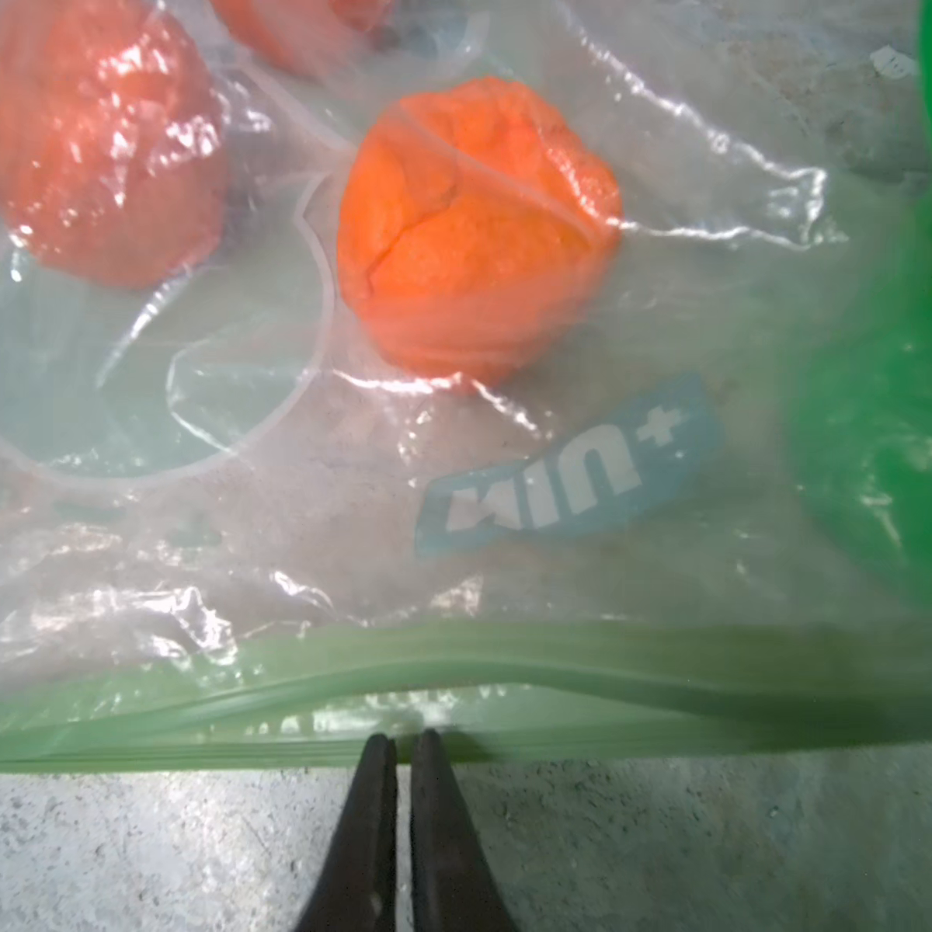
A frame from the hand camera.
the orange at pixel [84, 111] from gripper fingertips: 145 mm
